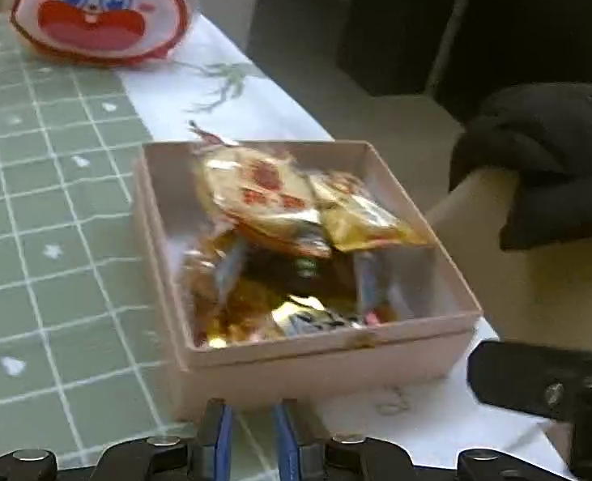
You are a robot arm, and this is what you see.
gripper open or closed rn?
Slightly open

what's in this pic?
A robot gripper in front of an open pink box of wrapped snacks, on a table with a green checked and white covering.

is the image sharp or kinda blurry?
It's somewhat blurry, with soft detail throughout.

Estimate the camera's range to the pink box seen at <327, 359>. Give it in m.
roughly 0.359 m

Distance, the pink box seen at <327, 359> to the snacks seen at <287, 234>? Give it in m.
roughly 0.082 m

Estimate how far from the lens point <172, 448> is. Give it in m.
roughly 0.100 m

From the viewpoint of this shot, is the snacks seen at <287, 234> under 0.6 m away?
yes

